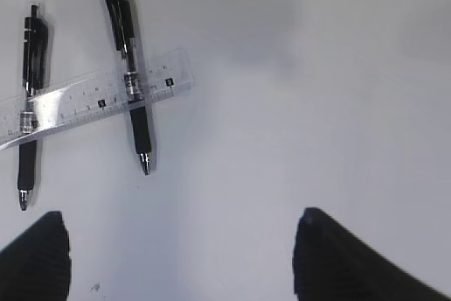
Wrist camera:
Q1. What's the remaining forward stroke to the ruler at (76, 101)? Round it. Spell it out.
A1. nineteen centimetres

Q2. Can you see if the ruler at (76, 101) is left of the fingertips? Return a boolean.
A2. true

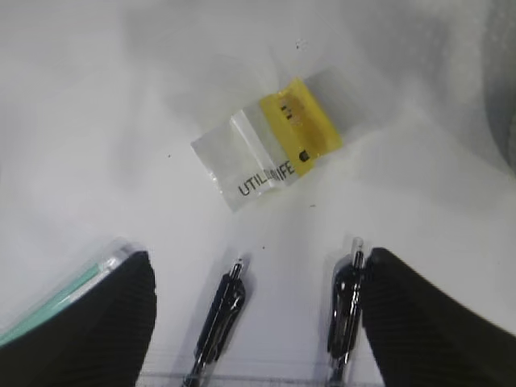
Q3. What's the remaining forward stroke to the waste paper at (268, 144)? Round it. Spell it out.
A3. six centimetres

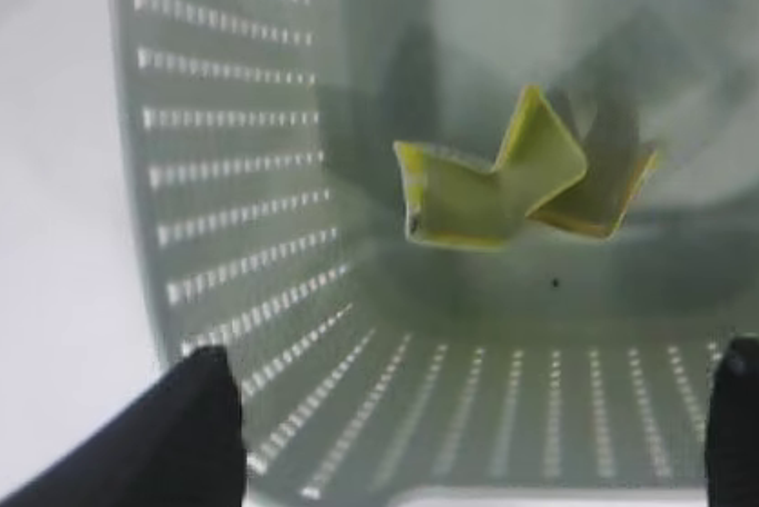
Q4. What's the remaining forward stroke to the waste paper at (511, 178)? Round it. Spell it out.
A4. nine centimetres

